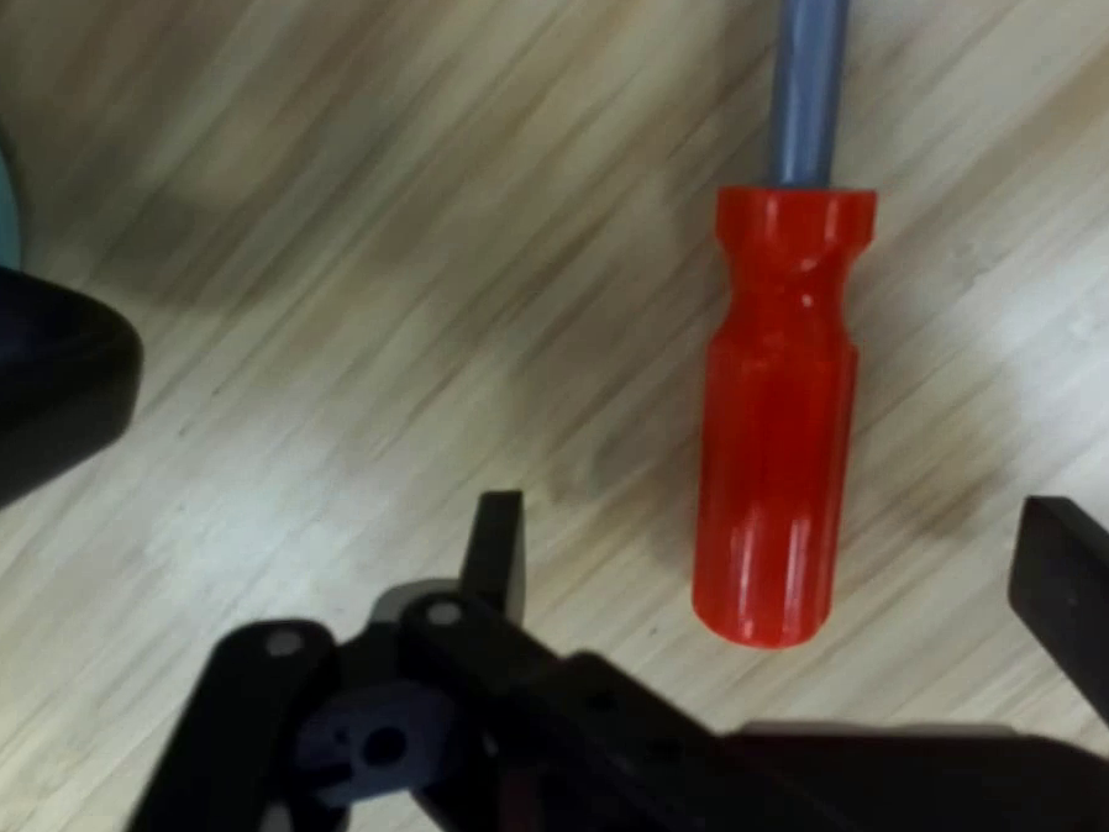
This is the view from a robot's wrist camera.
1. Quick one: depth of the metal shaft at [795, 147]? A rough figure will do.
The metal shaft at [795, 147] sits about 0.14 m away.
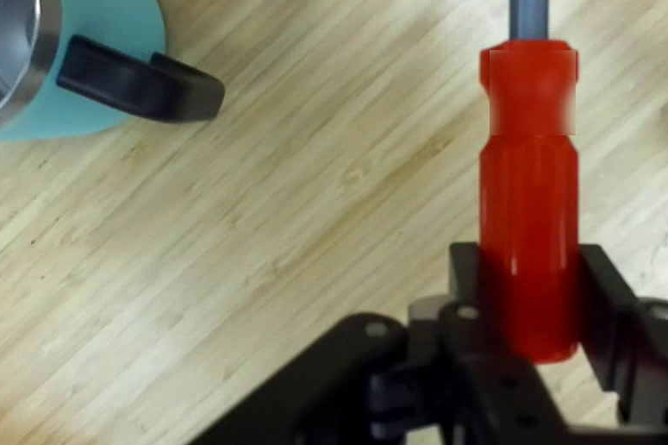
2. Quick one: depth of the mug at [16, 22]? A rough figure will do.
The mug at [16, 22] sits about 0.28 m away.
